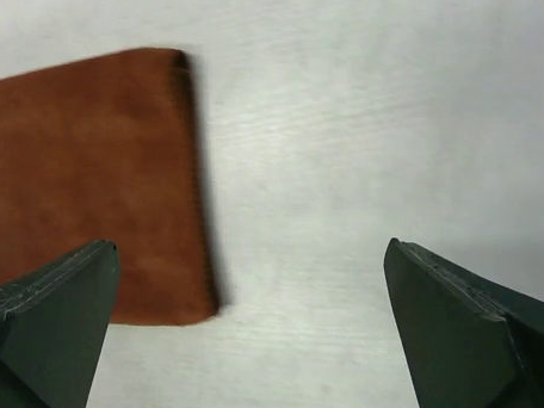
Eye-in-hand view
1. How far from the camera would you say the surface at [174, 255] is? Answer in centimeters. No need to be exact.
Roughly 29cm
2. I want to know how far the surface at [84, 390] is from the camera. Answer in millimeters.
Roughly 119mm
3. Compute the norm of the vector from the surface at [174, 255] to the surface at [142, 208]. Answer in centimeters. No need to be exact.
Roughly 4cm
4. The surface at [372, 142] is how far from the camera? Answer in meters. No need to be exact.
Roughly 0.25m
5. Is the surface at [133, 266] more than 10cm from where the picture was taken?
Yes
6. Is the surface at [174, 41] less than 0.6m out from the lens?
Yes
